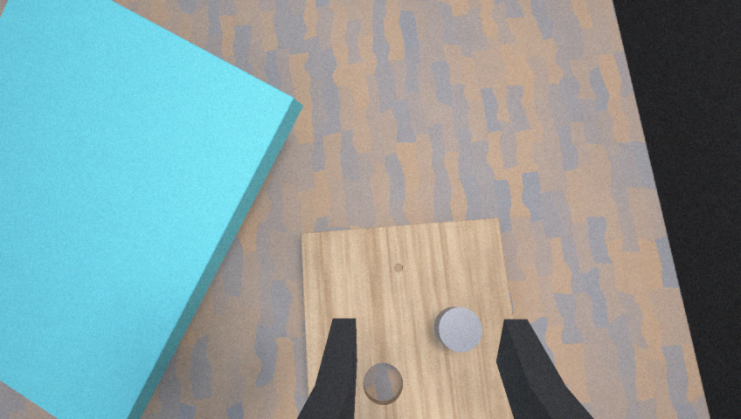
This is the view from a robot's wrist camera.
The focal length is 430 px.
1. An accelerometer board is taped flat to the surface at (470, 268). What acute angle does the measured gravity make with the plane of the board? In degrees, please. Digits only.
90
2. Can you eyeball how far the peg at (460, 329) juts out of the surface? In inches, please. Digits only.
0.7
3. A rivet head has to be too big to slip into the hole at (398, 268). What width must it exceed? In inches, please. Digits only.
0.2
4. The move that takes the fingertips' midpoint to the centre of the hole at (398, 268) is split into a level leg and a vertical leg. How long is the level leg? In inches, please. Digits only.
1.2
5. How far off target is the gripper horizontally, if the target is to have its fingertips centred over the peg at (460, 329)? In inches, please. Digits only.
1.4
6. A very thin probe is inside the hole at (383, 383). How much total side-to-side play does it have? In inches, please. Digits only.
0.9
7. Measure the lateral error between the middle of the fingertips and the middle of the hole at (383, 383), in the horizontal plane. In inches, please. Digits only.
1.5
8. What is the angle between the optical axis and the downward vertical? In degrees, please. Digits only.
12
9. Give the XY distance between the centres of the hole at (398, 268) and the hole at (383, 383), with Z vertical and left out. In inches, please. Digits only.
2.6
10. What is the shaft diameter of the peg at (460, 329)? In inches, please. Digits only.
0.9
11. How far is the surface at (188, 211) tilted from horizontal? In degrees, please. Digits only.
15
